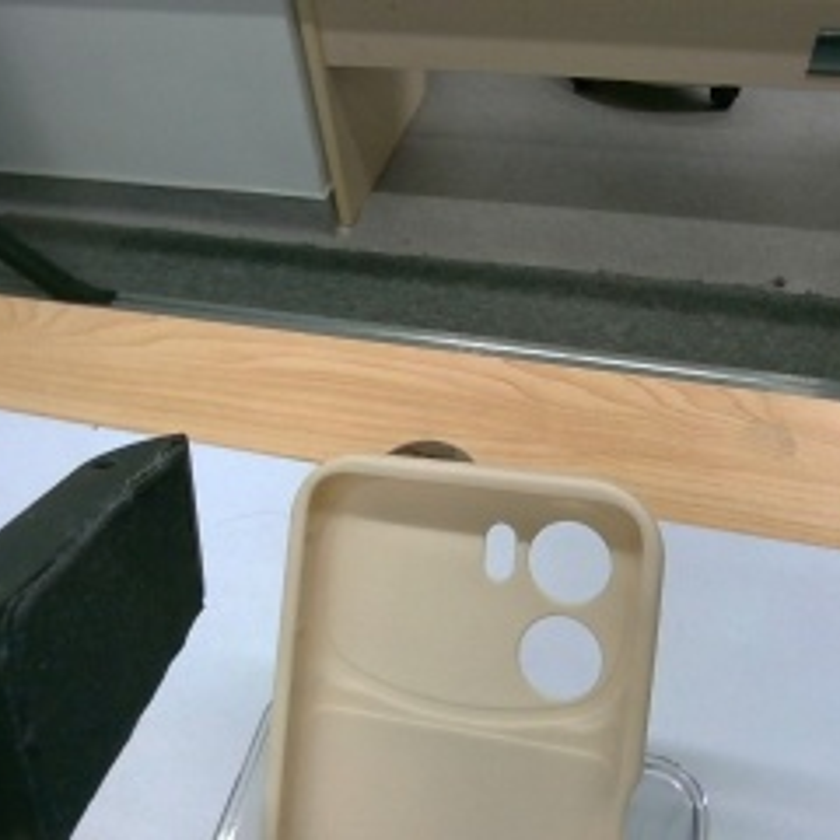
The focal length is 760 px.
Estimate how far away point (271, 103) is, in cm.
134.7
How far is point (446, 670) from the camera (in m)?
0.170
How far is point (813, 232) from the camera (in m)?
1.447
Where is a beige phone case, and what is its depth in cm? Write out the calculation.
Pixel: (460, 726)
Endpoints: (283, 643), (649, 677)
Apparent size = √((649 - 283)² + (677 - 643)²) = 368 px
Actual size ≈ 8.0 cm
Distance from the camera = focal length · actual size / apparent size = 760 · 8.0 / 368 = 16.5 cm
